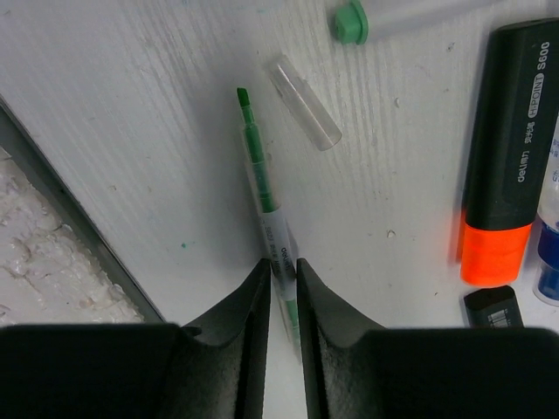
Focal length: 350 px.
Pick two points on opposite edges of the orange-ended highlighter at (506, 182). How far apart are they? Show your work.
Actual size ~ 10.4 cm
Edge pixels: (490, 286), (531, 21)
Size in the image = sqrt((531 - 490)**2 + (286 - 21)**2) = 268 px
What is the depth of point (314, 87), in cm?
11.5
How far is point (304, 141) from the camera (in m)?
0.12
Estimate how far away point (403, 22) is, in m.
0.10
